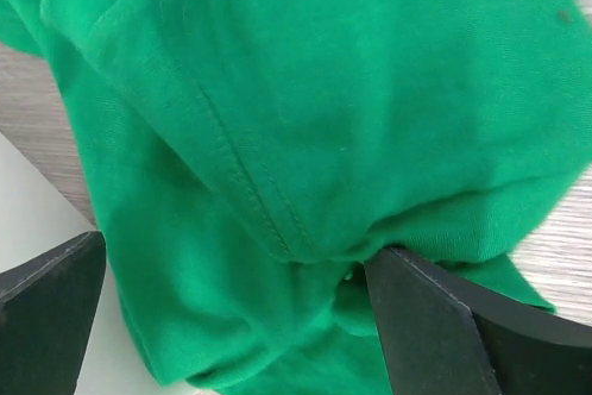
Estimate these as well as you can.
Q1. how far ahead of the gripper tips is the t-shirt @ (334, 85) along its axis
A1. 0.027 m in the pointing direction.

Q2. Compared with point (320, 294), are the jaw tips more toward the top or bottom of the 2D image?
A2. The jaw tips are closer to the top edge than point (320, 294).

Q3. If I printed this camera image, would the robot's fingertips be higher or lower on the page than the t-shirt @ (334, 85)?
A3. The robot's fingertips are lower in the camera image.

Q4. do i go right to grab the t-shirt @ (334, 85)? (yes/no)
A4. Yes.

